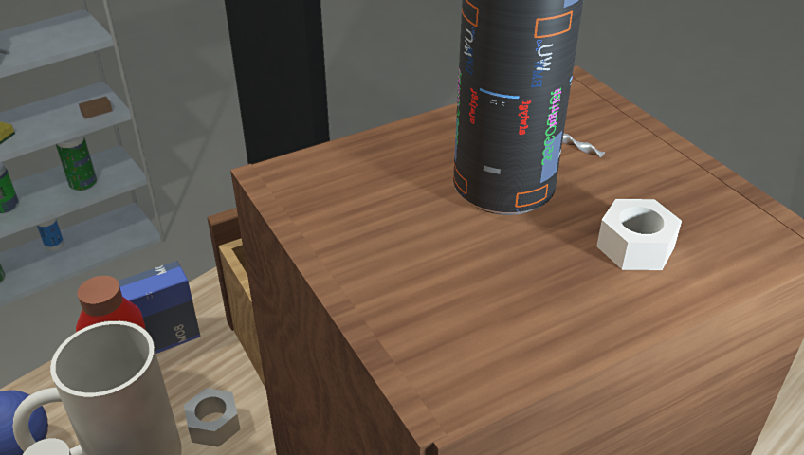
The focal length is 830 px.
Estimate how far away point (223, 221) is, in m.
0.651
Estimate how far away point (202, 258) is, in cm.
222.8
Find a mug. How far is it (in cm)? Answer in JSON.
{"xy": [113, 411], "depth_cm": 55.6}
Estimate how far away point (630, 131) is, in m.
0.477
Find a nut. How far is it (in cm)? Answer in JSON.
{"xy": [634, 245], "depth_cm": 37.7}
